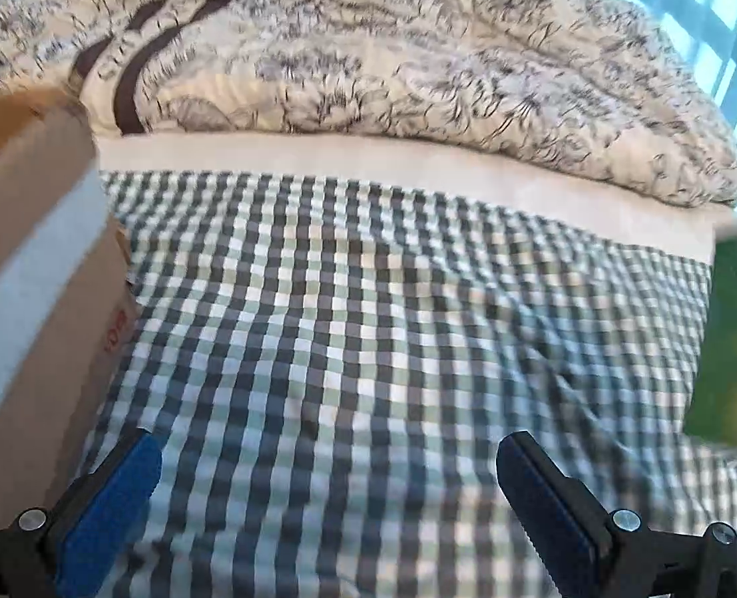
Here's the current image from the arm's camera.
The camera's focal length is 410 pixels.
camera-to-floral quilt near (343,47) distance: 42.0 centimeters
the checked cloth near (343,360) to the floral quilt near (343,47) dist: 38.4 centimeters
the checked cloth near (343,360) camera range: 22.7 centimeters
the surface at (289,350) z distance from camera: 22.6 centimeters
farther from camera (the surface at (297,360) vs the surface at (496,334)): the surface at (496,334)
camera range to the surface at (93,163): 14.9 centimeters
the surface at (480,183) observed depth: 38.2 centimeters
